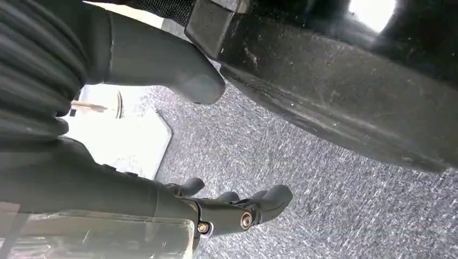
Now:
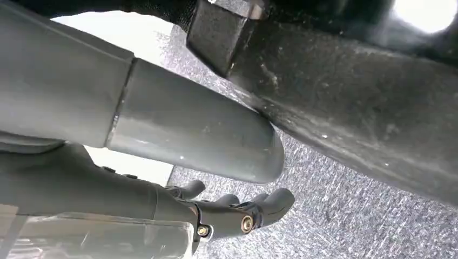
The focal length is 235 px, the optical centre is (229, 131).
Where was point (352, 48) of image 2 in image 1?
[309, 36]
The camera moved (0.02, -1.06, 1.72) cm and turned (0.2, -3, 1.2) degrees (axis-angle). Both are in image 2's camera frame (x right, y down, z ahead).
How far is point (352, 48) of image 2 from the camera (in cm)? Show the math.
Match in image 1: (309, 36)
Lens distortion: small
With the camera's turn undone = (309, 36) rotated by (-0.2, 3, -1.2) degrees = (321, 33)
Disparity in x = 321 − 352 = -31 px
Pixels from centre = 321 − 229 = 92 px
Depth = (focal length × move right − pixels from centre × move ahead) ÷ disparity = (235 × 0.02 − 92 × 1.72) ÷ (-31) = (4.7 − 158.24) ÷ (-31) = -153.54 ÷ (-31) = 5.0 cm
